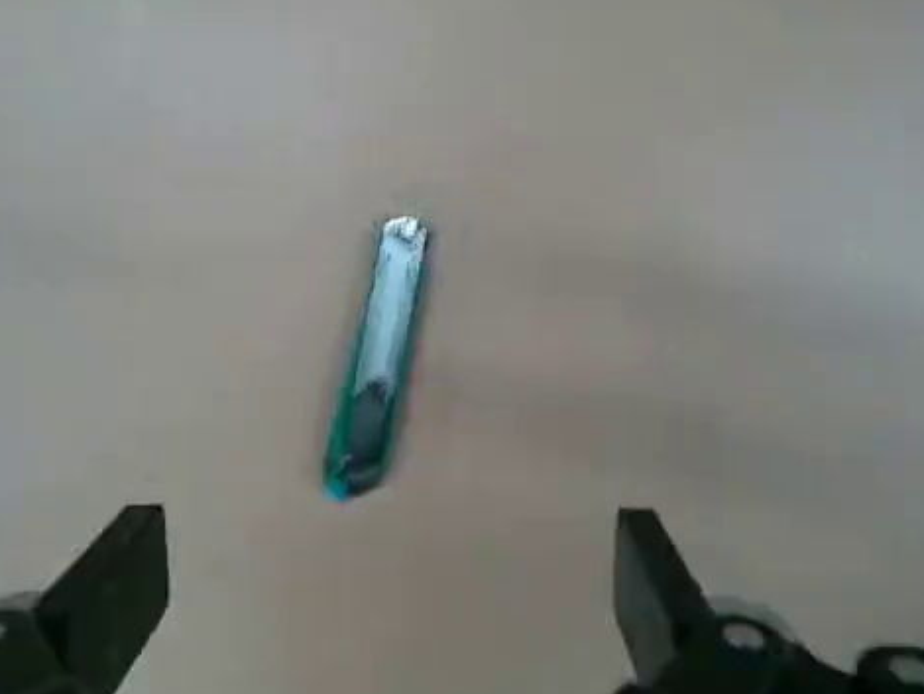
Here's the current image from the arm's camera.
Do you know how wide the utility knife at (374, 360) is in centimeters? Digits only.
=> 3.6
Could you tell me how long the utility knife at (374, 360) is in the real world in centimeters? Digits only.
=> 17.3
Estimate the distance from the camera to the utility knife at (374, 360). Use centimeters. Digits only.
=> 43.8
